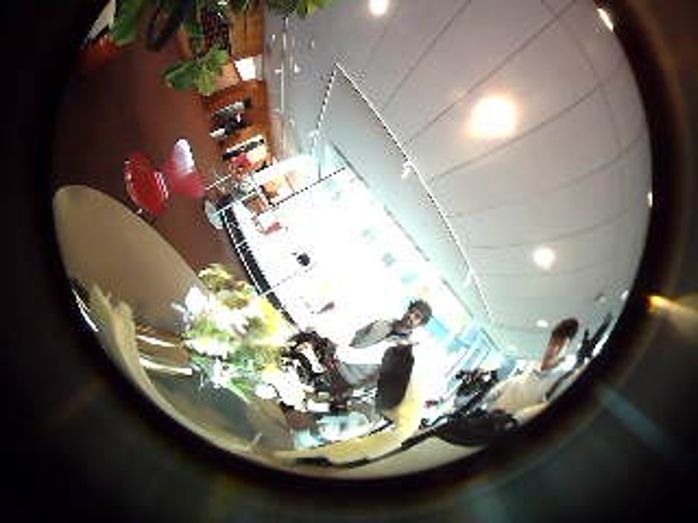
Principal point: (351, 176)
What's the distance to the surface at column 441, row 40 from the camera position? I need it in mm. 1075 mm
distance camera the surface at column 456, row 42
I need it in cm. 98.6 cm
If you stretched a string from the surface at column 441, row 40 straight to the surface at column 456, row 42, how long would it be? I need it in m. 0.150 m
